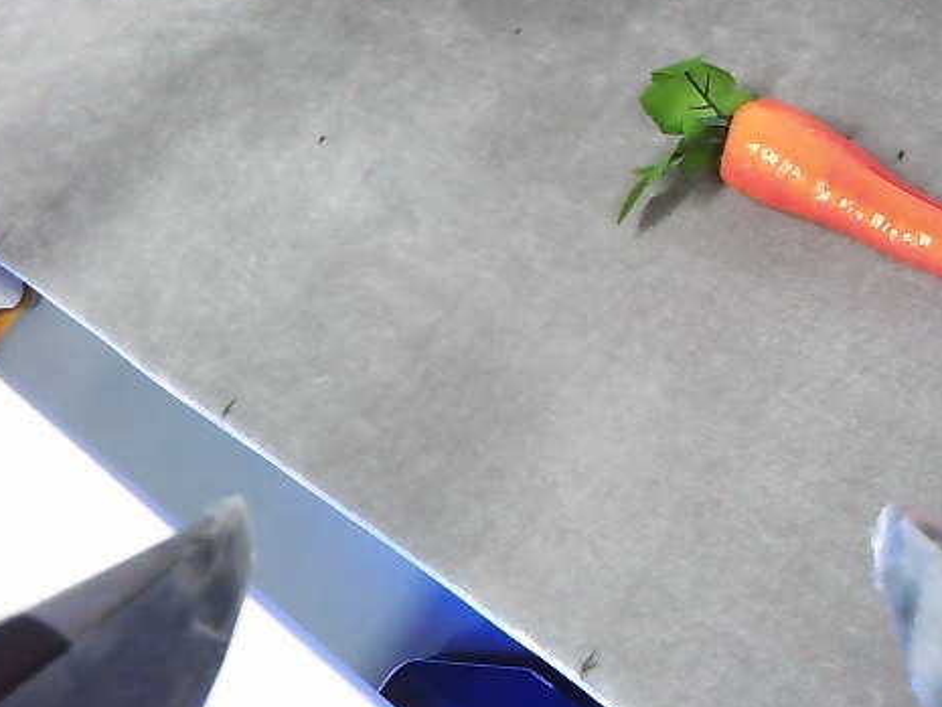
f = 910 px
The off-center distance of the carrot seen at 870,207 from the gripper centerline is 11.9 centimetres to the right.
